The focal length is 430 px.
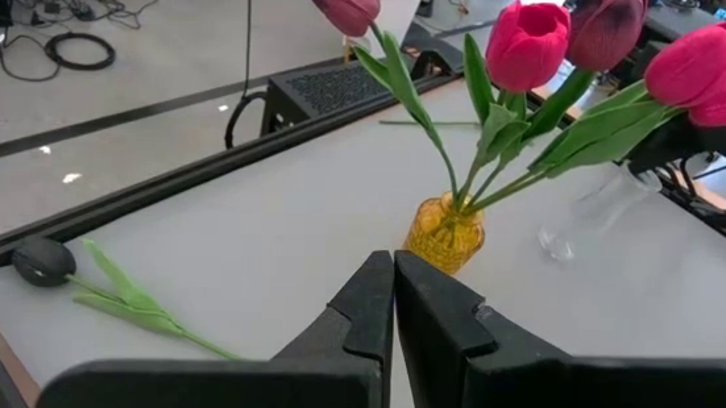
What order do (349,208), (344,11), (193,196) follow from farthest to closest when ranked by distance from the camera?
1. (349,208)
2. (193,196)
3. (344,11)

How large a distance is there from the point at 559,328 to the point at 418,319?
46.1 cm

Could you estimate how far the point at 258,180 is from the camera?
49.8 centimetres

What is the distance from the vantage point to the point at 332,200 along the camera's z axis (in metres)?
0.513

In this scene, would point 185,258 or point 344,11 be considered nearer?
point 344,11

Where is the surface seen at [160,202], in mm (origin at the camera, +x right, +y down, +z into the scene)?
(-209, -2, 432)

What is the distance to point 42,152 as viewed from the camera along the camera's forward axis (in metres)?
1.485

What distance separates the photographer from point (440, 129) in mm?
702

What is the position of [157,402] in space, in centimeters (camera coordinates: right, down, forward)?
(-1.8, 1.7, 3.6)

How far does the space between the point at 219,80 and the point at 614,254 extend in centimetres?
198.9

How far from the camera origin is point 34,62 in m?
1.805

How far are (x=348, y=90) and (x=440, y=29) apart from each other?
245.5cm

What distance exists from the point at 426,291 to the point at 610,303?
54.7cm

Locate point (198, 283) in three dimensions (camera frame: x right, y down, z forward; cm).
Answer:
(-15.0, 7.3, 38.4)

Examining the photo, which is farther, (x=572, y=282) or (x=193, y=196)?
(x=572, y=282)

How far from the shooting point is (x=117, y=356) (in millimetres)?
316

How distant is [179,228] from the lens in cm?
41.8

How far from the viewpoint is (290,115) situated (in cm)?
116.5

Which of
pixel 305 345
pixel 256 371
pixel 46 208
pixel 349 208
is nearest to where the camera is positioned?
pixel 256 371

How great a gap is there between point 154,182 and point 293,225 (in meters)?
0.150

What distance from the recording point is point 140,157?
63.16 inches

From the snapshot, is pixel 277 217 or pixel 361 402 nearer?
pixel 361 402

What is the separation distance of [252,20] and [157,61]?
32.62 inches
